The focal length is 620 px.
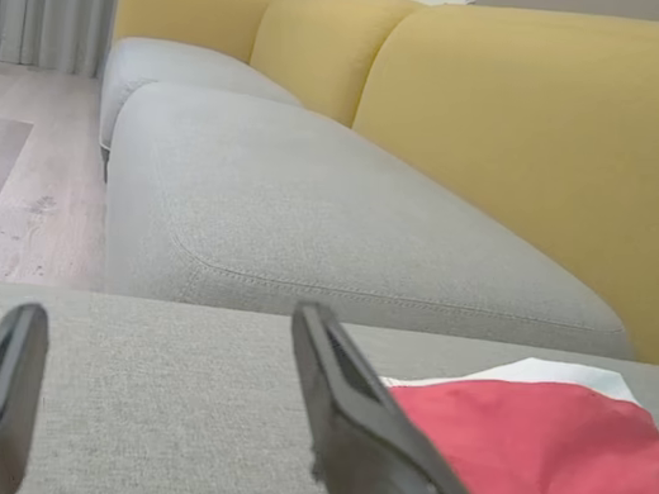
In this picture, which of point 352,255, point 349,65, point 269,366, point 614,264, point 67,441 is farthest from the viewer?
point 349,65

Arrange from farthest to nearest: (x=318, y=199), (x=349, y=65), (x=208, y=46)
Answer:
1. (x=208, y=46)
2. (x=349, y=65)
3. (x=318, y=199)

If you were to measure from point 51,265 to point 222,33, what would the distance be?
1.75 meters

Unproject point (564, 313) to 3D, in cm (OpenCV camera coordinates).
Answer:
(24.6, 7.3, 75.1)

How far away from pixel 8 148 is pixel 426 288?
1.54m

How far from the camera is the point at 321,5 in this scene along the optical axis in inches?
81.66

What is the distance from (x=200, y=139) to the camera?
94.3cm

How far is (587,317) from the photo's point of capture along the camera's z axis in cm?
77.1

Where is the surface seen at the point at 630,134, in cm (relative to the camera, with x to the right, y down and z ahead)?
(37.8, -14.4, 92.3)

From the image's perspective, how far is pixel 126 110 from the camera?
1314 mm

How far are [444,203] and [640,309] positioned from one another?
0.918ft

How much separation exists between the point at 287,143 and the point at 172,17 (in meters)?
1.83

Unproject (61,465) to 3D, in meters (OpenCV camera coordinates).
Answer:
(-0.104, 0.087, 0.227)

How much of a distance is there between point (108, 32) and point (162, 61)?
5.466 ft

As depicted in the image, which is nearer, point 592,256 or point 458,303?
point 458,303

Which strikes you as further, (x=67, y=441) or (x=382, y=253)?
(x=382, y=253)

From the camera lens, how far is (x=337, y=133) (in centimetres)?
134.1

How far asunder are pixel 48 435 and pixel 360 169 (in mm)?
812

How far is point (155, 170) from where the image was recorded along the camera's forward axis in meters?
0.84

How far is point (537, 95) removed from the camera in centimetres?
109.8

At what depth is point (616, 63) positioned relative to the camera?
0.99 metres

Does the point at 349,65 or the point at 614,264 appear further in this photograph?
the point at 349,65

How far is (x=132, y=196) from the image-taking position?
0.84m
